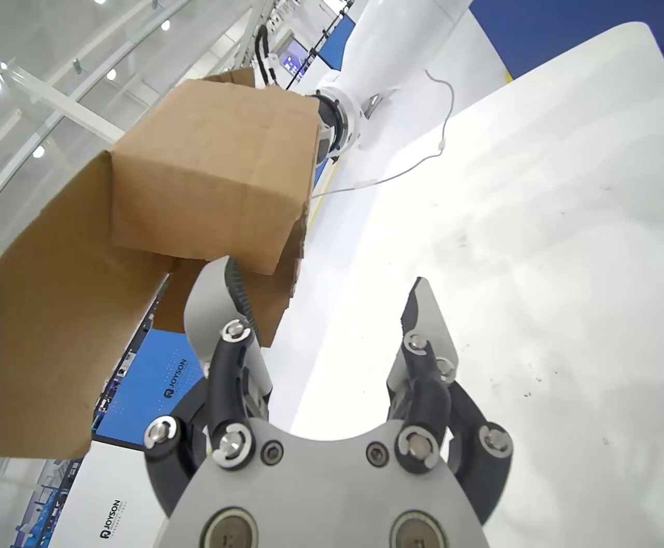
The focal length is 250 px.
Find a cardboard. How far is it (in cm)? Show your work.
Location: (213, 174)
Endpoints: (113, 150), (310, 189)
Apparent size = √((310 - 113)² + (189 - 150)²) = 201 px
True size ≈ 8.7 cm
Distance from the camera = focal length · true size / apparent size = 250 · 8.7 / 201 = 10.8 cm
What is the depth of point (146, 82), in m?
4.272
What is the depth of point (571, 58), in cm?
39.4
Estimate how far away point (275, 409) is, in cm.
196.4
